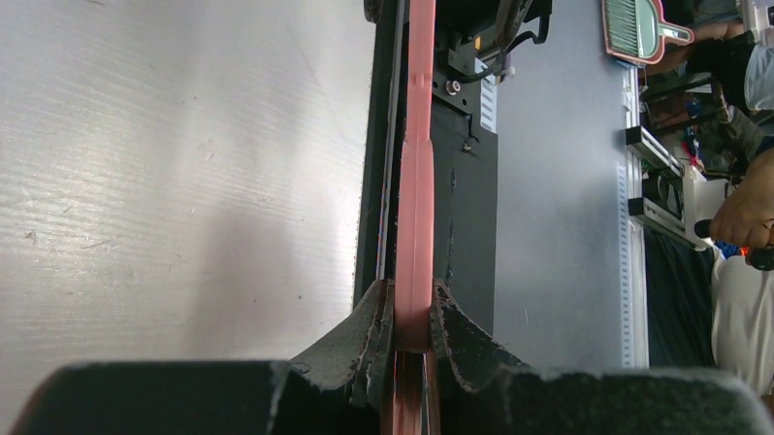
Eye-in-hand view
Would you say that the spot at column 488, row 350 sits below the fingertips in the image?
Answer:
Yes
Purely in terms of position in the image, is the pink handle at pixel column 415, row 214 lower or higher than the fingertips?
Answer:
Higher
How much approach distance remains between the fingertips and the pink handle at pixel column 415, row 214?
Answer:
0.6 centimetres
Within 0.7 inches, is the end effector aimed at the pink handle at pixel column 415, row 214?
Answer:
No
